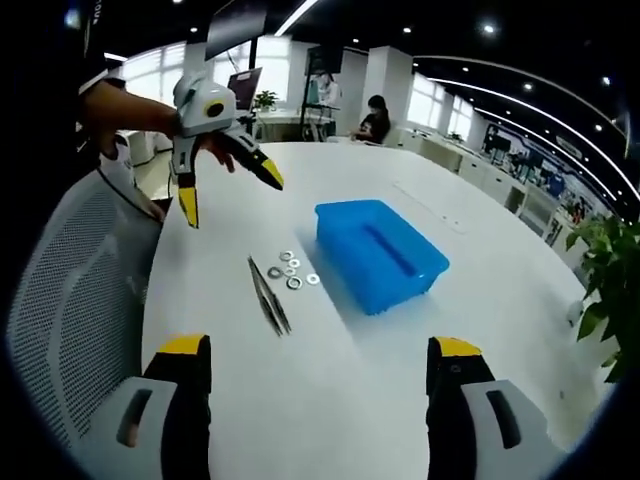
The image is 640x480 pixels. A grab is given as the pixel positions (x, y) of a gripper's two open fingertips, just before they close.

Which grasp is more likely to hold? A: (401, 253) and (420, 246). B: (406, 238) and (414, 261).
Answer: A

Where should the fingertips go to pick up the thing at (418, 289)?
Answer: [[405, 275], [436, 301]]

